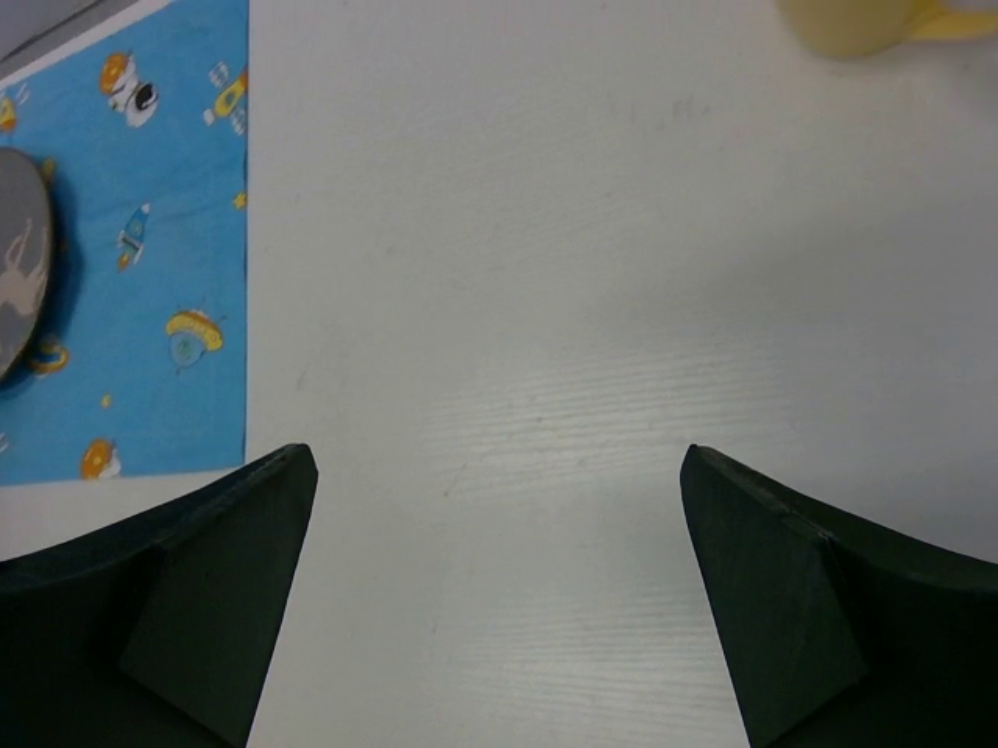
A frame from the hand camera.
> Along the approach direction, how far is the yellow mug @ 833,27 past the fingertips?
Roughly 7.3 in ahead of the tips.
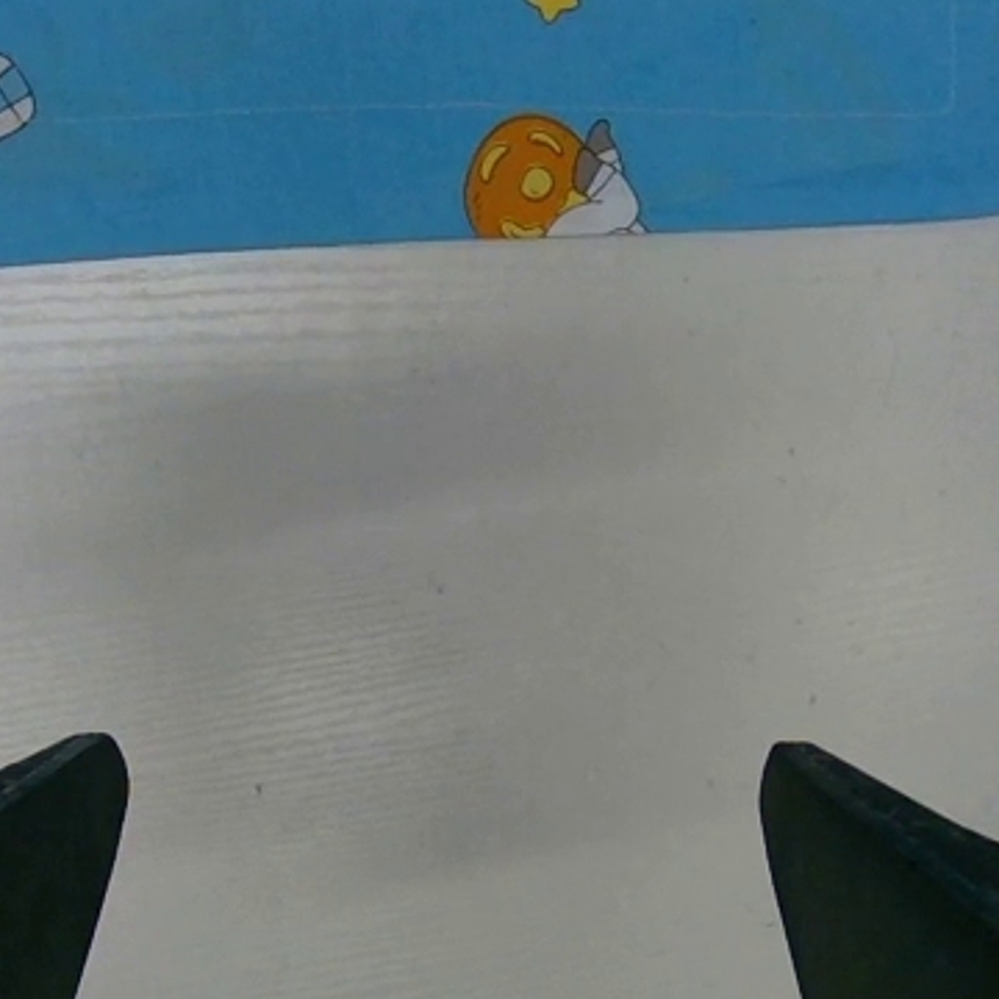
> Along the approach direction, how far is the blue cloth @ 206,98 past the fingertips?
Roughly 6.6 in ahead of the tips.
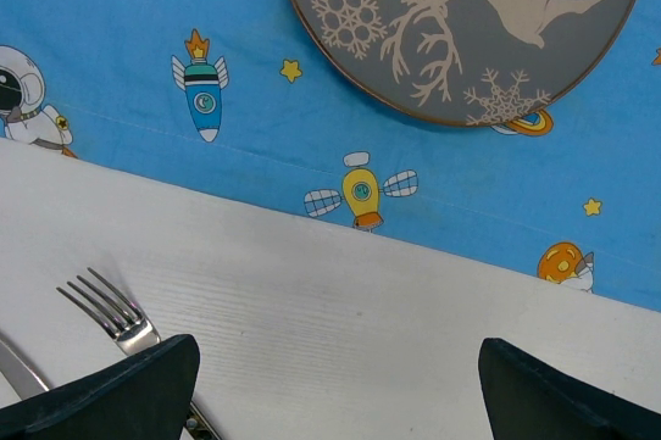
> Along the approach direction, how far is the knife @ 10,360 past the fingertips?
Roughly 2.5 in ahead of the tips.
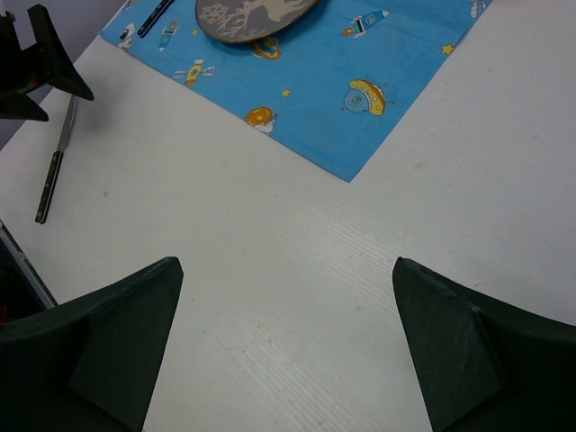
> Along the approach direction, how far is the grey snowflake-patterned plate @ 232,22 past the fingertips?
Roughly 17.2 in ahead of the tips.
